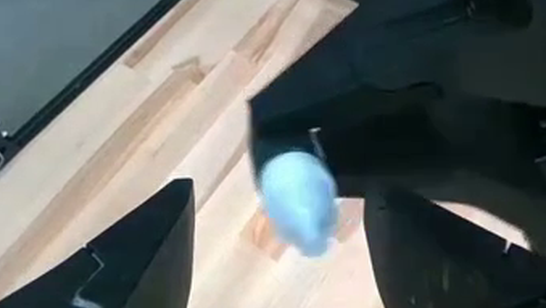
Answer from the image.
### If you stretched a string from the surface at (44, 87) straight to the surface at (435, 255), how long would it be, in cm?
Around 166.7 centimetres.

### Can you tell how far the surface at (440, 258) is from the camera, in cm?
Depth: 8.3 centimetres.

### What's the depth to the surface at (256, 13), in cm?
Its depth is about 63.1 centimetres.

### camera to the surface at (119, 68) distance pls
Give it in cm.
Estimated at 57.5 centimetres.

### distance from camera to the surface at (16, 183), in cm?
Close to 49.9 centimetres.

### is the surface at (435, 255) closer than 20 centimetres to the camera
yes

